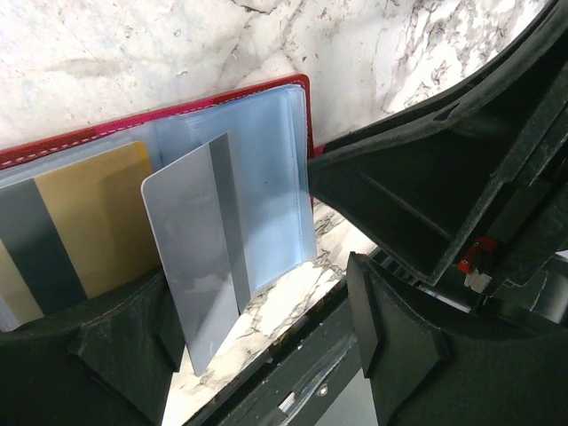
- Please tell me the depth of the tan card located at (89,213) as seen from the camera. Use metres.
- ~0.110 m
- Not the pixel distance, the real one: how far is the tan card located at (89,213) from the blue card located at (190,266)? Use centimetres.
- ~3.7 cm
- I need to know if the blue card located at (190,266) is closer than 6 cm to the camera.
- no
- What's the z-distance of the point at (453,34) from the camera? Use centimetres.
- ~27.1 cm
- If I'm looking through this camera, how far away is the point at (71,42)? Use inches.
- ~3.9 in
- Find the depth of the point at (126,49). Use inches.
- ~4.3 in
